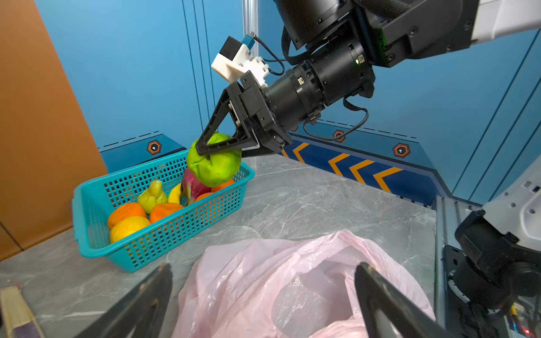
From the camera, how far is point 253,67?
0.25m

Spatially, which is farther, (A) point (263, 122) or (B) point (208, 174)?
(B) point (208, 174)

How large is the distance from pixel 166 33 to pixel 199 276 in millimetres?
614

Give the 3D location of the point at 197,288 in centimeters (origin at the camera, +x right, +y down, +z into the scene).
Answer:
(-9.2, 16.1, 26.5)

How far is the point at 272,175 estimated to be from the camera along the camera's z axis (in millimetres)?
678

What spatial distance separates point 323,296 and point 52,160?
64.5 centimetres

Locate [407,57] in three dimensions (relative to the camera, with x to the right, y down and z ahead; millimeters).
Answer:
(127, -90, 167)

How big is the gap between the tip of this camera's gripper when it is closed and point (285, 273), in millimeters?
134

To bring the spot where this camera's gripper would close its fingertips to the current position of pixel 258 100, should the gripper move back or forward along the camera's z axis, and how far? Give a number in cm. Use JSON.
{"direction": "forward", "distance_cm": 9.8}

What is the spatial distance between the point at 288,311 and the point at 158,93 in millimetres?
625

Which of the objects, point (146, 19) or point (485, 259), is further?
point (146, 19)

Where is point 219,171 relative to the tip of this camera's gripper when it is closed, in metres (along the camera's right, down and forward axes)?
(-0.055, -0.044, 0.145)

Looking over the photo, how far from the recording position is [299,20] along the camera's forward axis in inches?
7.06

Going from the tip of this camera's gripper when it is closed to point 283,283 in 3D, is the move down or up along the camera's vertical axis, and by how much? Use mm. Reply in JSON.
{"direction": "down", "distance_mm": 71}

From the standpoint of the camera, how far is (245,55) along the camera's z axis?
0.814 ft

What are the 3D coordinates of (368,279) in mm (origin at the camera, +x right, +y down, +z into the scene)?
(47, 48, 86)

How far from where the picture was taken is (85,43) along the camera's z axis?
1.416 feet

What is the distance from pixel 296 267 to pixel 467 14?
0.887 ft

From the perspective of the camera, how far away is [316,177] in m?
0.66

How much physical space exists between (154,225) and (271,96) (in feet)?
0.96

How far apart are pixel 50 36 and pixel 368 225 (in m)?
0.81

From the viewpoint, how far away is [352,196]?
57.9 centimetres

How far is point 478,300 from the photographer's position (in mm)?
311

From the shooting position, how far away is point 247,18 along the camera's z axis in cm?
73.6

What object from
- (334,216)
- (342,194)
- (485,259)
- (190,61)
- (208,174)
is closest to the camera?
(208,174)

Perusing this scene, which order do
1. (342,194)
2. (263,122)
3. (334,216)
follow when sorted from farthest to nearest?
(342,194) → (334,216) → (263,122)

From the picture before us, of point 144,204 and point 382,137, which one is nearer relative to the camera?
point 144,204
